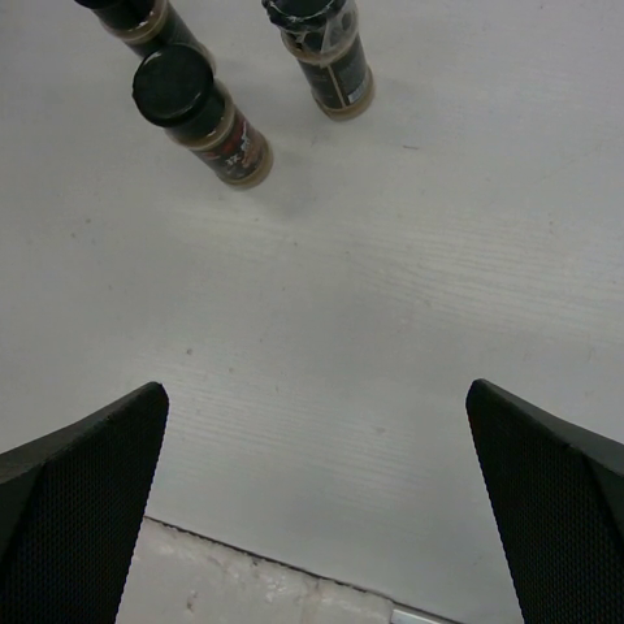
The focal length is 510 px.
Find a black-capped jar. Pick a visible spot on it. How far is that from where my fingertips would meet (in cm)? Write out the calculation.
Where the fingertips would meet: at (317, 381), depth ~ 14.9 cm
Black-capped jar: at (177, 94), depth ~ 23.6 cm
Ahead = object depth - fingertip depth = 23.6 - 14.9 = 8.7 cm
Right of the fingertips ~ -6.6 cm
Down from the fingertips ~ -12.3 cm
Distance = sqrt(ahead**2 + right**2 + down**2) = sqrt(8.7**2 + (-6.6)**2 + (-12.3)**2) = 16.4 cm
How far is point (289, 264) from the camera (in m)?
0.330
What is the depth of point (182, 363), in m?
0.342
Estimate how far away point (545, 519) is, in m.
0.099
